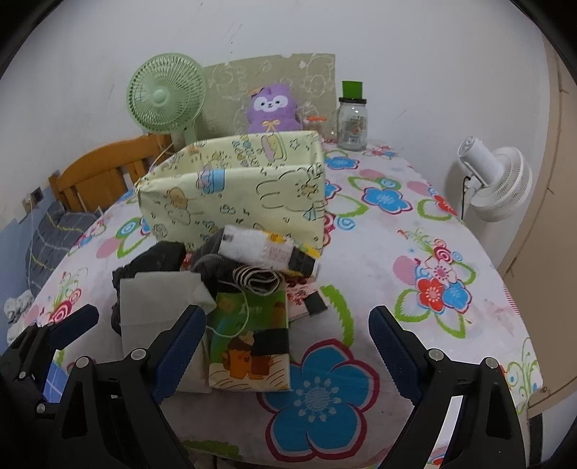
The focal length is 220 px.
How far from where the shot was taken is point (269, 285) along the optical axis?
0.498ft

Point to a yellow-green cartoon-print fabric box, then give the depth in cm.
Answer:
(234,195), 18.6 cm

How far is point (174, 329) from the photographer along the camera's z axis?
0.085 metres

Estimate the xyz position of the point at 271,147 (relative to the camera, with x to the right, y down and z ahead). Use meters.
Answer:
(-0.021, -0.142, 0.295)

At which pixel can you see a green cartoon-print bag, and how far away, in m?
[252,336], 0.135 m

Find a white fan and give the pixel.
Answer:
(498, 184)

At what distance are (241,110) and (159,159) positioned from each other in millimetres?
335

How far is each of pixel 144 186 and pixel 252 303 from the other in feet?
0.518

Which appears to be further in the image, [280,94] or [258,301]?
[280,94]

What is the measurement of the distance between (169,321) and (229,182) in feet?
0.394

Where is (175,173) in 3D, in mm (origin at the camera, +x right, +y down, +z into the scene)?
(-147, -98, 257)

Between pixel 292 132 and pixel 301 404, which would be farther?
pixel 292 132

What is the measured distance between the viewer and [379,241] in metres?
0.240

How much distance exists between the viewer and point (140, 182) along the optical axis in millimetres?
187

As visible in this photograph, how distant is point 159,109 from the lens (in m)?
0.381

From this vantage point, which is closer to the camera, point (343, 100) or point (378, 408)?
point (378, 408)

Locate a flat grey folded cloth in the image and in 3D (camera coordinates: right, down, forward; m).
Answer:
(155, 303), at (-0.093, 0.040, 0.134)

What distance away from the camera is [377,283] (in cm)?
19.6

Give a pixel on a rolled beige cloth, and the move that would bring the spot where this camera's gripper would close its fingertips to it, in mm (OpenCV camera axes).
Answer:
(256,280), offset (-22, -14, 23)

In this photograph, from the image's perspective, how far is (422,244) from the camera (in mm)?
230

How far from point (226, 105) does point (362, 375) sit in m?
0.733

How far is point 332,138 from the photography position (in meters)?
0.608

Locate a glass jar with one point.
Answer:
[352,123]
